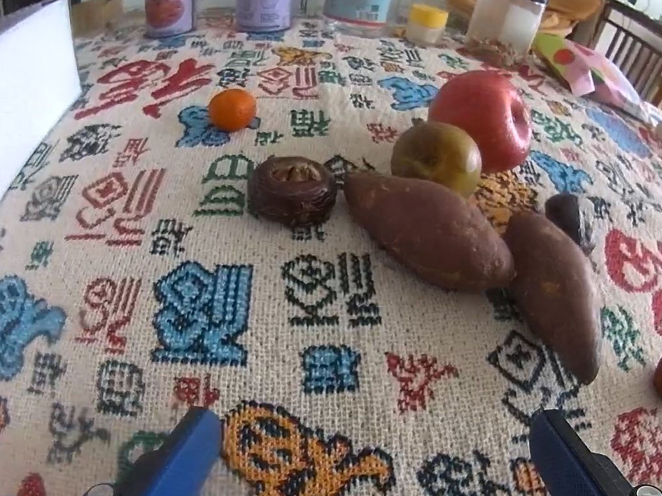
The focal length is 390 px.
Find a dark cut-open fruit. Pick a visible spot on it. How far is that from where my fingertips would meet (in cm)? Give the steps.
Where the fingertips would meet: pixel (372, 403), depth ~ 13.1 cm
Dark cut-open fruit: pixel (293, 189), depth ~ 17.2 cm
Ahead = object depth - fingertip depth = 17.2 - 13.1 = 4.1 cm
Right of the fingertips ~ -3.6 cm
Down from the fingertips ~ -8.6 cm
Distance = sqrt(ahead**2 + right**2 + down**2) = sqrt(4.1**2 + (-3.6)**2 + (-8.6)**2) = 10.2 cm
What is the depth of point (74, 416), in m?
0.11
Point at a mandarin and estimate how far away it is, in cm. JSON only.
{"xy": [232, 108], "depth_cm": 21.1}
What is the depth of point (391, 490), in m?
0.12
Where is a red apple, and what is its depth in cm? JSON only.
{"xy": [484, 116], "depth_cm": 19.4}
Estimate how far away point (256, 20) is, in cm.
33.1
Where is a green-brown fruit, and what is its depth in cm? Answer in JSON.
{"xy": [436, 159], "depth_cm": 18.0}
